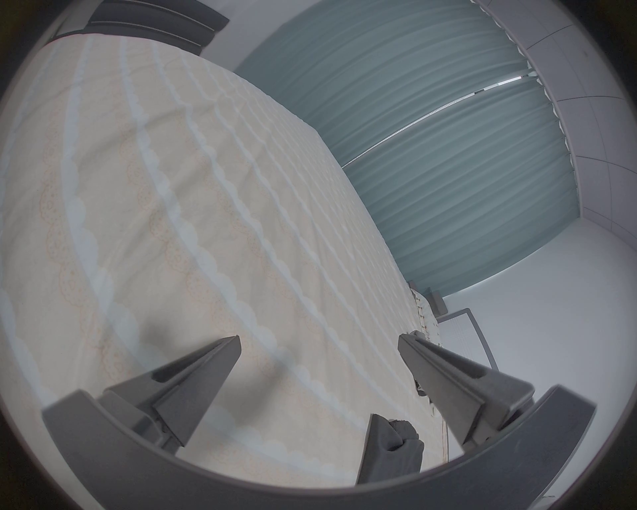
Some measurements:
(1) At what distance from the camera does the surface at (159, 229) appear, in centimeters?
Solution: About 10.1 cm
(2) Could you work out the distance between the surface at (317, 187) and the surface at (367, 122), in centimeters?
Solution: About 123.9 cm
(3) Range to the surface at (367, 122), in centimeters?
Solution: About 117.2 cm
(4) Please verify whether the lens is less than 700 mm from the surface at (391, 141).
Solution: No
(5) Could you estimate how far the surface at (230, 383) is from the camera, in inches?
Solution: About 3.8 in
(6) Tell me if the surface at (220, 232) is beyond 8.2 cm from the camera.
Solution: Yes
